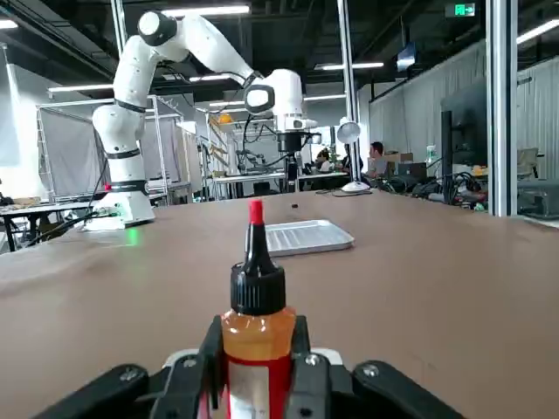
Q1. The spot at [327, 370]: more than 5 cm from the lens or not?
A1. Yes

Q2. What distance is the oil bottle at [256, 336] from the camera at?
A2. 12.4 cm

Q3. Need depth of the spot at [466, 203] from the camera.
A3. 100.2 cm

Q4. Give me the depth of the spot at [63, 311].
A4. 42.2 cm

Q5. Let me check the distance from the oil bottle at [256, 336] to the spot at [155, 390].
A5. 3.9 cm

